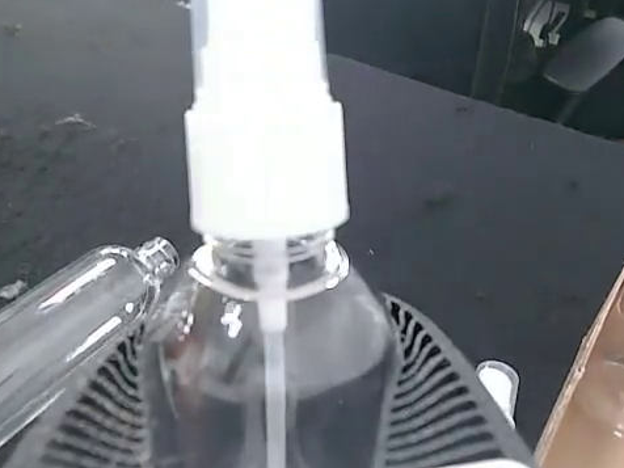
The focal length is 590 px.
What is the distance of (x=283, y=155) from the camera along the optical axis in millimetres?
87

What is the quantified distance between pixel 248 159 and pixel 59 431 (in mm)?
49

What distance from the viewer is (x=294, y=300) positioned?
0.309 ft

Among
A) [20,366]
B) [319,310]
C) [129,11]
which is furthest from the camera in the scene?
[129,11]

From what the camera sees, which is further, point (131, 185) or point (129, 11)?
point (129, 11)

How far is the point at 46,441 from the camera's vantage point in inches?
3.39

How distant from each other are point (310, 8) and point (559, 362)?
0.747 feet

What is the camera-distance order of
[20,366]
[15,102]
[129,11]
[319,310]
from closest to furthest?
[319,310] → [20,366] → [15,102] → [129,11]

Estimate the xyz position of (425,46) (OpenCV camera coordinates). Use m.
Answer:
(0.131, -0.218, 0.686)

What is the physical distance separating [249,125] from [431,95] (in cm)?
37.4

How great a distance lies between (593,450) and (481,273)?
9.4cm

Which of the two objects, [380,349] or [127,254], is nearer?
[380,349]

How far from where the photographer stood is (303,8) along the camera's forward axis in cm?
8.6

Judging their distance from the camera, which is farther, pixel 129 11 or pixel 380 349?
pixel 129 11

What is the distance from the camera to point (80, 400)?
94 mm

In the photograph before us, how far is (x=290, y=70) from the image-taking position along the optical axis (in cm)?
8.6

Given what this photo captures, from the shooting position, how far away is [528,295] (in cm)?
29.4

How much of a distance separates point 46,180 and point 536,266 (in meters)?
0.274

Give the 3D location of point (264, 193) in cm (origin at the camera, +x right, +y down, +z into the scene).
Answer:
(-0.7, -0.6, 8.8)

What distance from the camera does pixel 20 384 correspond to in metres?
0.218

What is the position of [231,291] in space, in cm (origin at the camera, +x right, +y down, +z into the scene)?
(-1.3, 0.9, 9.5)

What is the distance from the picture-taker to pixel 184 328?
0.098 meters

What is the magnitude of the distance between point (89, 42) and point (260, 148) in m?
0.458
